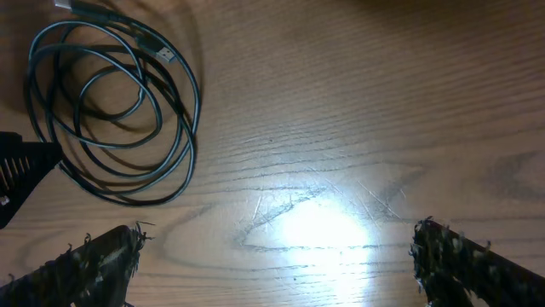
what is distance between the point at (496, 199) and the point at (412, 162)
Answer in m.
approx 0.073 m
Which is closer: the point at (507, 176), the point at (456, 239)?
The point at (456, 239) is closer to the camera.
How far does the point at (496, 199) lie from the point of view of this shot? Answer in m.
Its depth is about 0.222 m.
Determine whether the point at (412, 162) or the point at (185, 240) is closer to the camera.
The closer one is the point at (412, 162).
